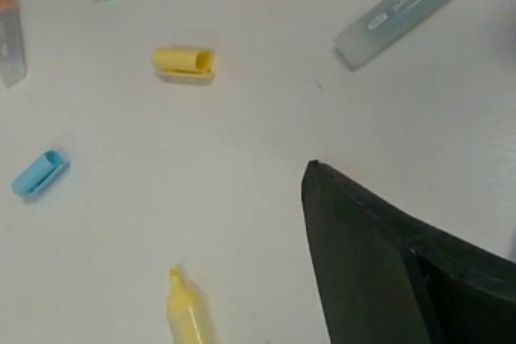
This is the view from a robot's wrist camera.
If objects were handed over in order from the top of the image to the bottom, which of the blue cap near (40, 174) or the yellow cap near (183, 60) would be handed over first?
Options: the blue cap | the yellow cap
the yellow cap
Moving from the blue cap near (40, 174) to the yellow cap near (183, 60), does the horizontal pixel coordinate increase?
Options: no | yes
yes
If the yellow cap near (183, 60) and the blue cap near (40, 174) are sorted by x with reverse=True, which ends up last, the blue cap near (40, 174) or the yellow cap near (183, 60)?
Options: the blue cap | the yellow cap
the blue cap
